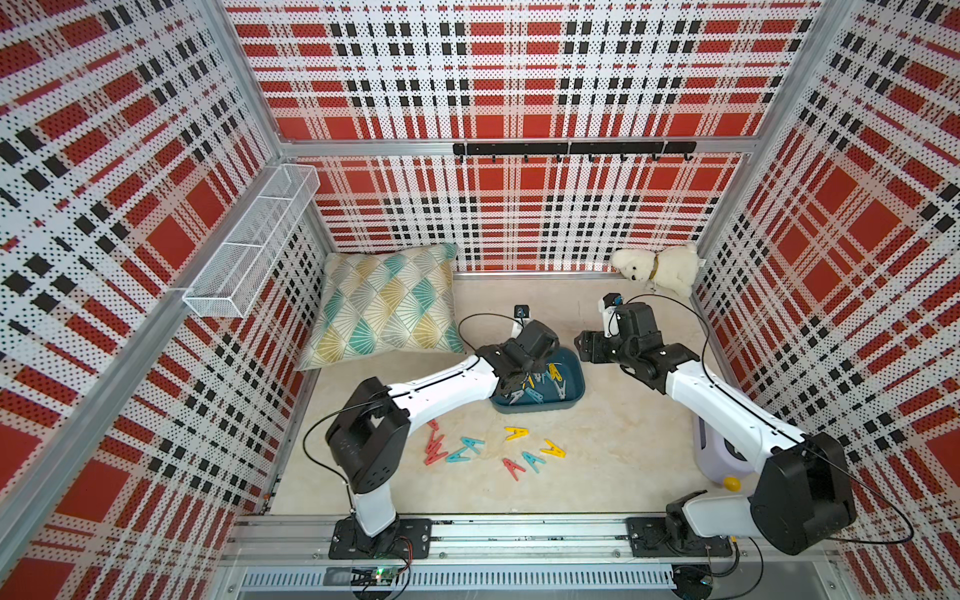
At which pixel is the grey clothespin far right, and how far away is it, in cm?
(562, 390), 95.4 cm
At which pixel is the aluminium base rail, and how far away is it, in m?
(258, 554), 0.741 m
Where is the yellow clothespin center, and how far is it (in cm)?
(517, 432), 88.8 cm
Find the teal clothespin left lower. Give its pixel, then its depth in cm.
(453, 457), 85.0 cm
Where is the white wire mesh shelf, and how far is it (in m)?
(228, 284), 0.701 m
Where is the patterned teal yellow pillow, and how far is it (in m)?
(396, 301), 0.947 m
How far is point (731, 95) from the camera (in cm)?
84.7
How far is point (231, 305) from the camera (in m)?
0.63
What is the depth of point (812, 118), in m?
0.79
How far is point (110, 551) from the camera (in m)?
0.53
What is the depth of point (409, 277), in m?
1.01
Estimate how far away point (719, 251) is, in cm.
112.5
